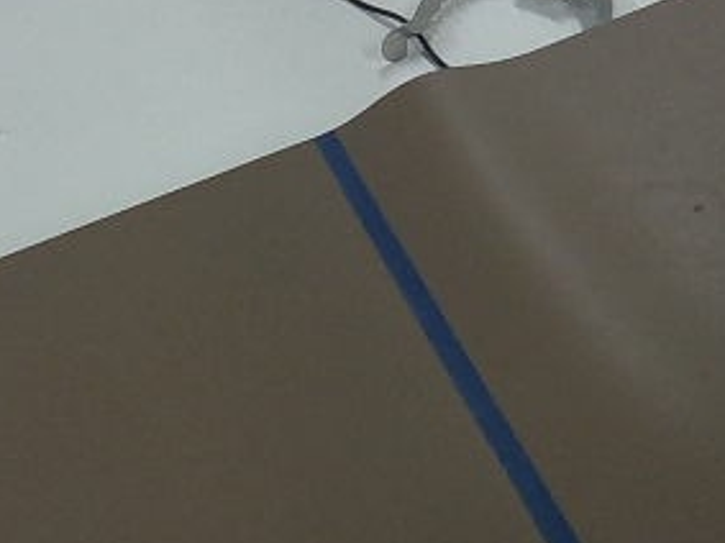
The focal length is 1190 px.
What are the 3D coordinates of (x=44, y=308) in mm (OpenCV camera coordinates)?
(-130, 15, 492)

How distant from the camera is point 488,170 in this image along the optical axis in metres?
0.504

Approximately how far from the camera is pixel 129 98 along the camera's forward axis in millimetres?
717

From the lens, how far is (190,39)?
29.24 inches

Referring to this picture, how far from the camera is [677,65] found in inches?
20.83

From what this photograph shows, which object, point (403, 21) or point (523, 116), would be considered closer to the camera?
point (523, 116)

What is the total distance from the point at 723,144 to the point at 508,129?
0.091 m

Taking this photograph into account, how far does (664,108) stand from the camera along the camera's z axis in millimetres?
514

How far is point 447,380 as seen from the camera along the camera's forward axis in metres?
0.447

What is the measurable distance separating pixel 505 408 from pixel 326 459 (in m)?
0.068

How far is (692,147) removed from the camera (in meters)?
0.500

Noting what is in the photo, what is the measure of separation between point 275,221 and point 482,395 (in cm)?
12.4

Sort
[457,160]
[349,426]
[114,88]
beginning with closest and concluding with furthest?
1. [349,426]
2. [457,160]
3. [114,88]

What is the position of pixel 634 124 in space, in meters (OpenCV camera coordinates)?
(0.117, -0.064, 0.512)

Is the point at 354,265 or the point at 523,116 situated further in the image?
the point at 523,116

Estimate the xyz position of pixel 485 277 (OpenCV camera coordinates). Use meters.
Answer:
(0.049, 0.003, 0.473)

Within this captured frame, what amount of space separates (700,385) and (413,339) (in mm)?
108

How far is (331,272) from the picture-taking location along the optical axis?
48.4cm

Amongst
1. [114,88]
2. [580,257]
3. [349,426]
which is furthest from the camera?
[114,88]

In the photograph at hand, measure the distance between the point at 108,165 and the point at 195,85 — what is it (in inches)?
2.94

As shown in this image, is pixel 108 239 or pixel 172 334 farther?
pixel 108 239

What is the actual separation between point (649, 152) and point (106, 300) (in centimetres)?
23.5

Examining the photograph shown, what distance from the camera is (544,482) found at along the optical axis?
417mm
